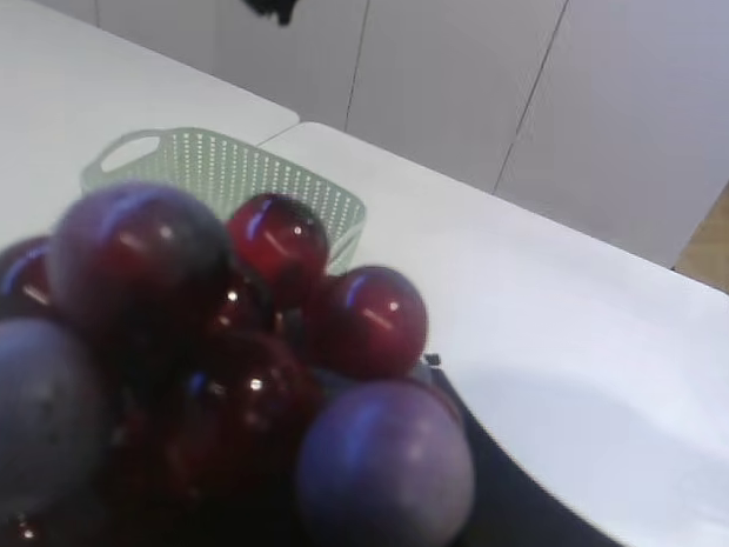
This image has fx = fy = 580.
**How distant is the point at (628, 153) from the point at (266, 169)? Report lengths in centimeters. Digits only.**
77.4

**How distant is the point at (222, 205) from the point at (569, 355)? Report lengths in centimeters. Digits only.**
36.1

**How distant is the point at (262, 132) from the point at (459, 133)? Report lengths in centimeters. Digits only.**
51.8

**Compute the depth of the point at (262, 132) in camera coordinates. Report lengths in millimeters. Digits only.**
751

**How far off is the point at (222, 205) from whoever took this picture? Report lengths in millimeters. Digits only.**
572

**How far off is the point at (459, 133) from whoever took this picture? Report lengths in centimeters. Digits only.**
114.6

